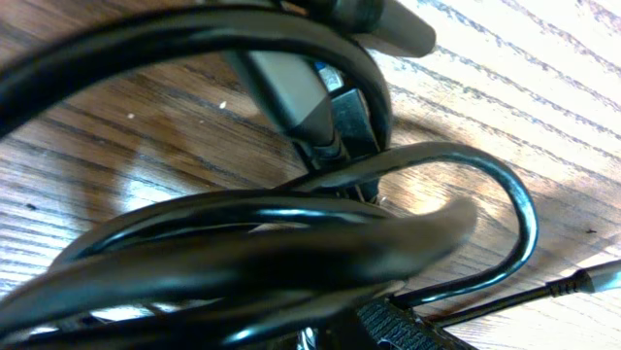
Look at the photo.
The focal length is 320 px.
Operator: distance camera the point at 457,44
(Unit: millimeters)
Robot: 76 mm.
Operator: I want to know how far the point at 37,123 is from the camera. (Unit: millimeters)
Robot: 64 mm.
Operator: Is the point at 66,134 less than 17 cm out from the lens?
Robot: Yes.
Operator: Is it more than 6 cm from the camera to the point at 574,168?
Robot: Yes.
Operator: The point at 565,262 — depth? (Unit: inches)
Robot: 5.7 in.
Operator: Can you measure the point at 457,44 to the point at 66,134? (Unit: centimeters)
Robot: 9.1 cm.
